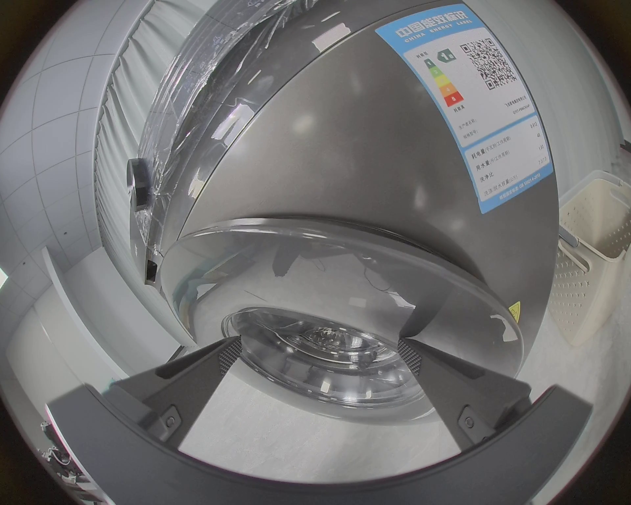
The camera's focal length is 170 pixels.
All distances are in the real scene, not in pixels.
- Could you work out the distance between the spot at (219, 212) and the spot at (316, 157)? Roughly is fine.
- 83 millimetres
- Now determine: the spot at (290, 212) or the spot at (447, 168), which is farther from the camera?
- the spot at (290, 212)
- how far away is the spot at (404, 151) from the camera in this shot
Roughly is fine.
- 72 millimetres
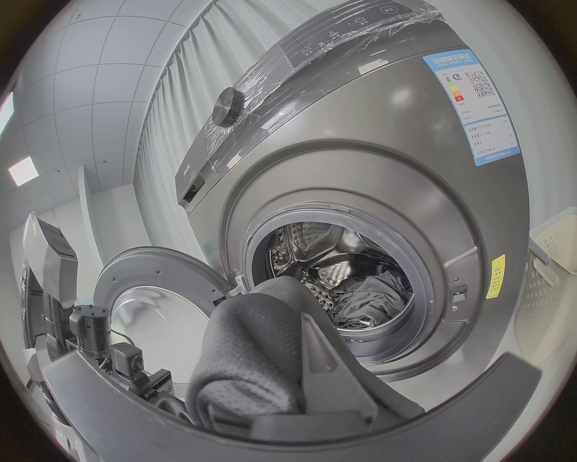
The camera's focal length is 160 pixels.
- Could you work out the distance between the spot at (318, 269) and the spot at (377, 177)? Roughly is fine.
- 480 millimetres
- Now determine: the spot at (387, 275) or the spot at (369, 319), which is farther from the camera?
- the spot at (387, 275)
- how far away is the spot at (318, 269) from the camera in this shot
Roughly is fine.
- 573 millimetres
